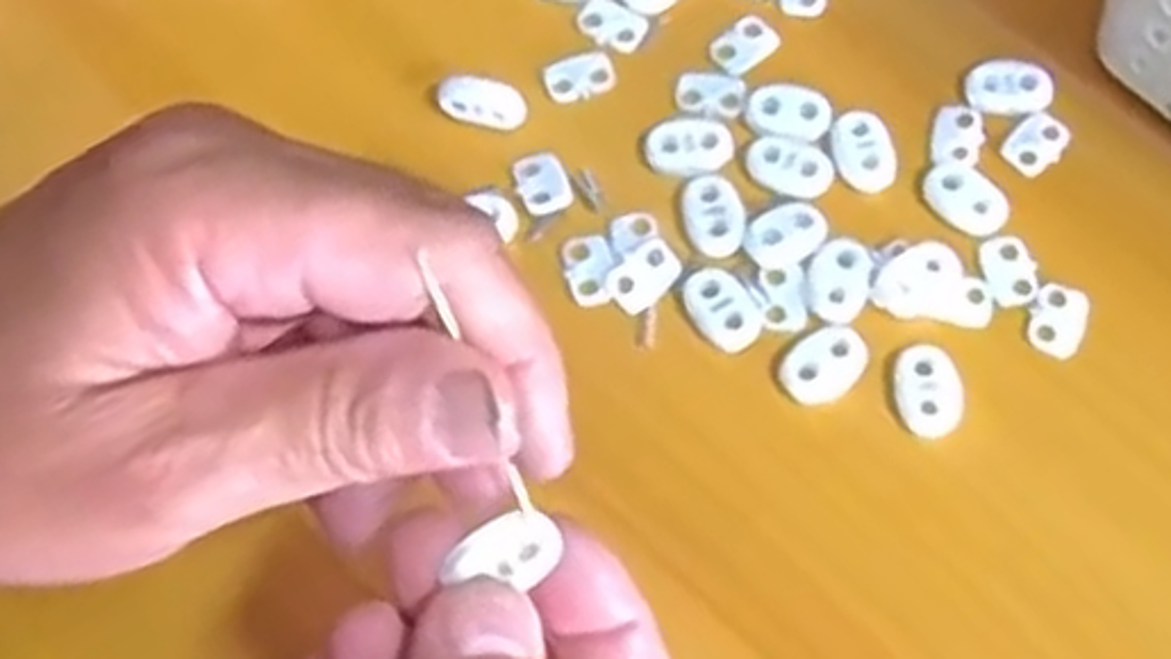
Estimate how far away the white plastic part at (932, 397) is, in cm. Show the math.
Edges: (927, 343), (927, 440)
Real span ~ 2.4 cm
Apparent span = 440 - 343 = 97 px
Focal length ~ 1560 px
Depth = focal length * real span / apparent span = 1560 * 2.4 / 97 = 38.6 cm
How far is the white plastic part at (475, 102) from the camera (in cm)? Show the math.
Edges: (435, 89), (528, 113)
Real span ~ 2.5 cm
Apparent span = sqrt((528 - 435)**2 + (113 - 89)**2) = 96 px
Depth = focal length * real span / apparent span = 1560 * 2.5 / 96 = 40.6 cm
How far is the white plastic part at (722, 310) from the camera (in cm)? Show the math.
Edges: (689, 275), (755, 341)
Real span ~ 2.3 cm
Apparent span = sqrt((755 - 689)**2 + (341 - 275)**2) = 93 px
Depth = focal length * real span / apparent span = 1560 * 2.3 / 93 = 38.6 cm
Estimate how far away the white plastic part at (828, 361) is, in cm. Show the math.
Edges: (776, 365), (867, 365)
Real span ~ 2.2 cm
Apparent span = 867 - 776 = 91 px
Depth = focal length * real span / apparent span = 1560 * 2.2 / 91 = 37.7 cm
